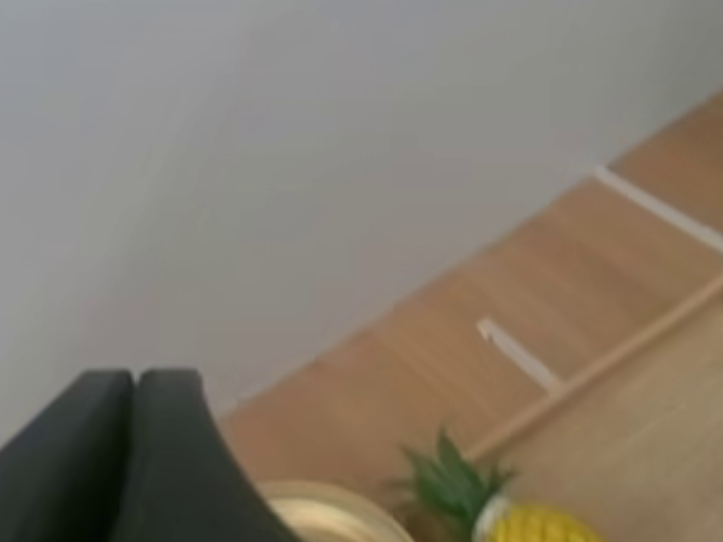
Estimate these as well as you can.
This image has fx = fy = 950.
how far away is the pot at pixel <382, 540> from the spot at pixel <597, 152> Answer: 0.381 m.
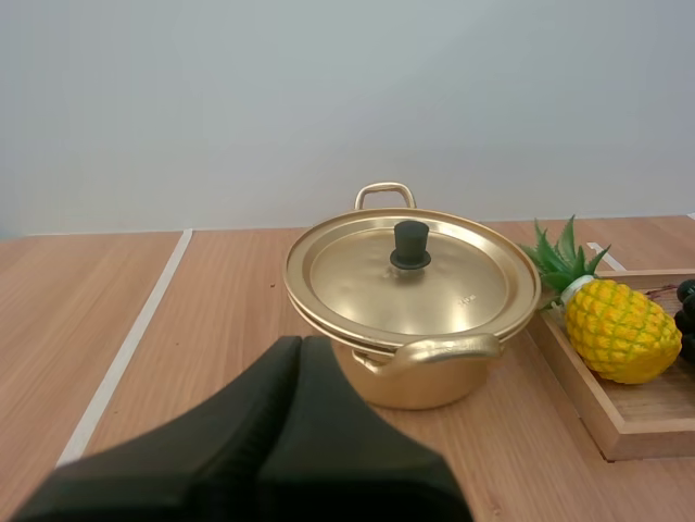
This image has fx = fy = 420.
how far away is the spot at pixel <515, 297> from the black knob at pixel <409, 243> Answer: 0.074 m.
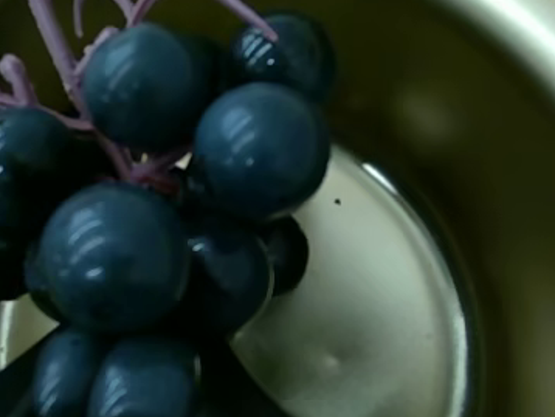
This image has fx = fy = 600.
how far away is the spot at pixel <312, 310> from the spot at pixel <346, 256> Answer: 0.016 m.
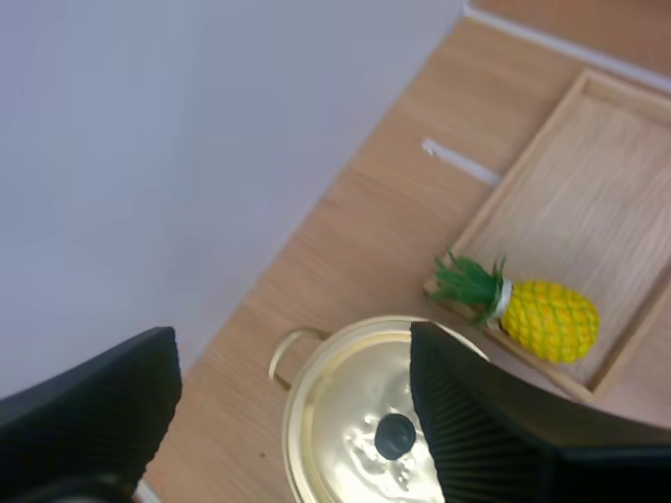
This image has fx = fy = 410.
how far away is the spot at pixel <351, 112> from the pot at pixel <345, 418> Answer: 0.271 m.
